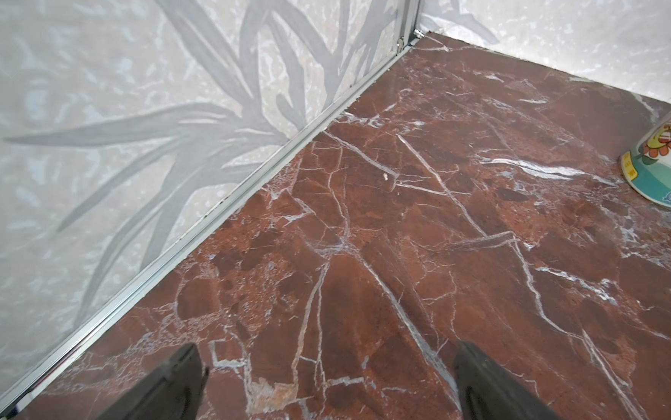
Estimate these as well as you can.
Give me the depth of pixel x=569, y=185. I need it in m.
That's 0.261 metres.
Give me the depth of pixel x=456, y=83. I need it in m.
That's 0.354 metres.
Give me the depth of pixel x=101, y=262. I need it in m.
That's 0.236 metres.
Give me the depth of pixel x=398, y=307. I need it in m.
That's 0.204 metres.
Give me the depth of pixel x=157, y=308. I need it in m.
That's 0.208 metres.
Give me the depth of pixel x=70, y=286. I need it in m.
That's 0.224 metres.
What's the depth to pixel x=257, y=206 (m)?
It's roughly 0.257 metres from the lens.
How far are pixel x=398, y=307 and pixel x=569, y=185 from each other (m)?
Just about 0.213 metres.
